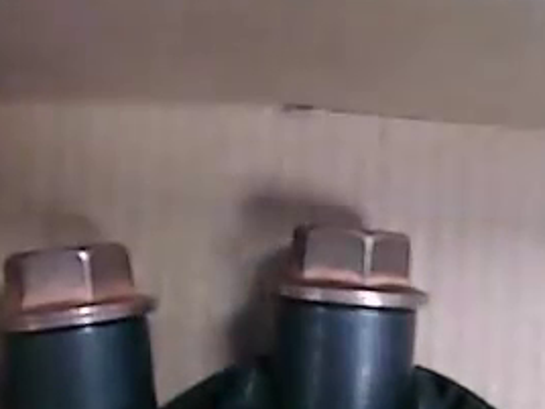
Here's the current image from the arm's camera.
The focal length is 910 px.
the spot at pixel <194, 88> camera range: 14.0 cm.
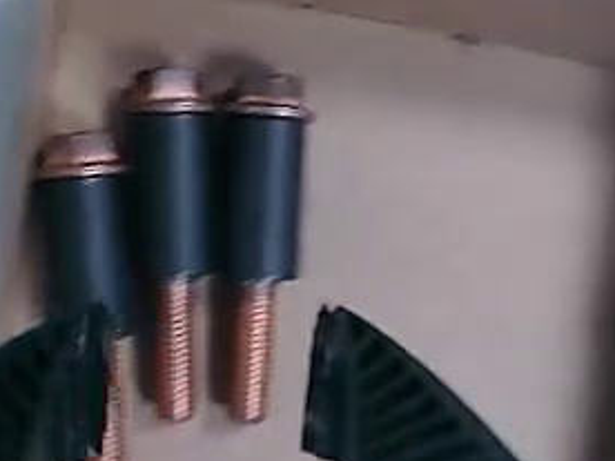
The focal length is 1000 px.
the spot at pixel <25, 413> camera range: 10.3 cm.
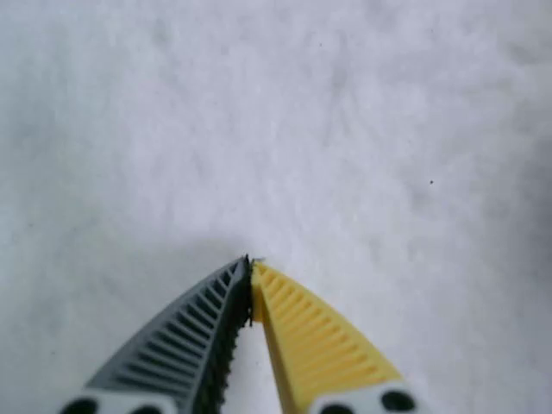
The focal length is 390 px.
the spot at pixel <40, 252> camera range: 14.8 cm.
